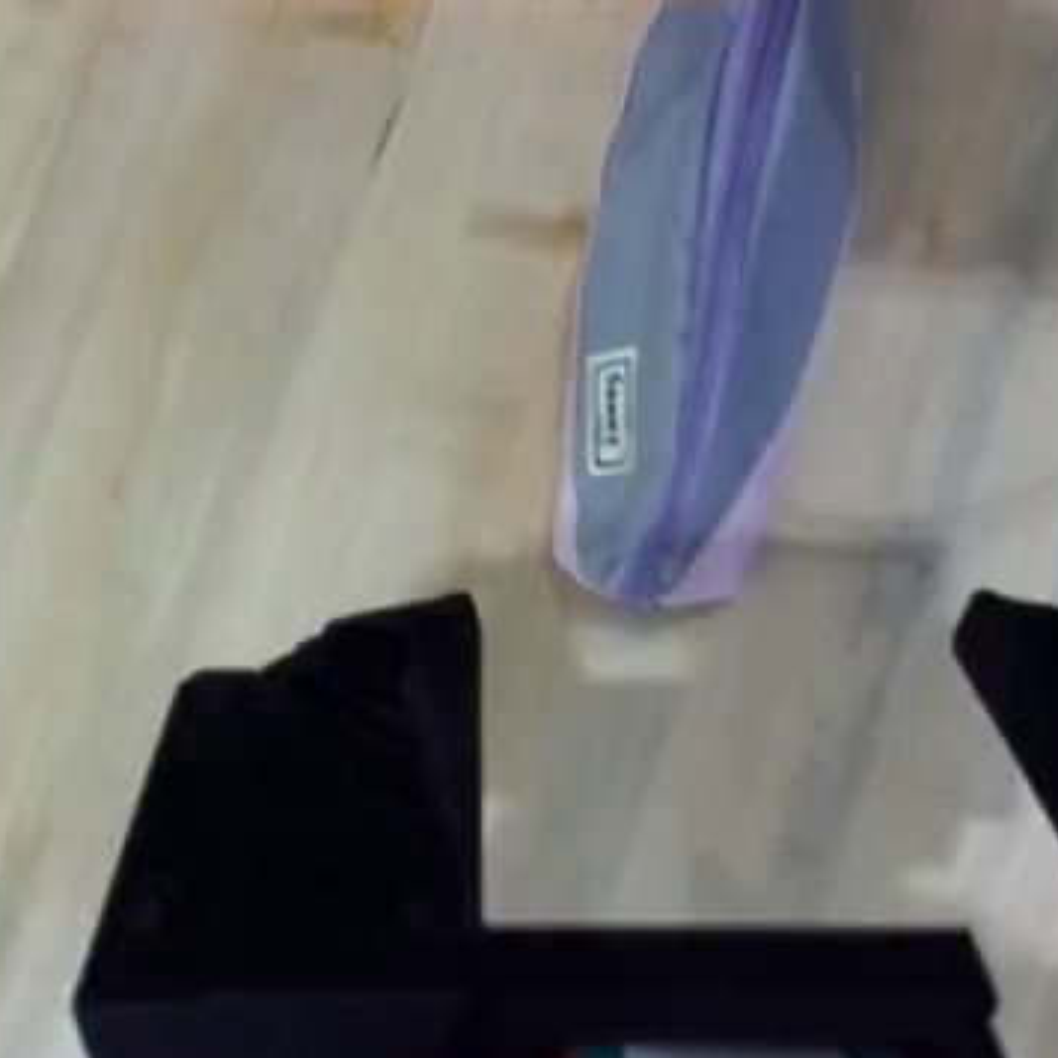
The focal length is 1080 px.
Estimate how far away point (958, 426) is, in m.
0.382
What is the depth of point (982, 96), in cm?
39.2
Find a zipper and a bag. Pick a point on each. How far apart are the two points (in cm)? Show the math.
Zipper: pixel (756, 49), depth ~ 31.6 cm
Bag: pixel (729, 182), depth ~ 31.0 cm
Offset across the image ~ 4.2 cm
Depth offset = 31.6 - 31.0 = 0.6 cm
Total distance = sqrt(offset across the image**2 + depth offset**2) = sqrt(4.2**2 + 0.6**2) = 4.2 cm
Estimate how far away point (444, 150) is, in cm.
42.6
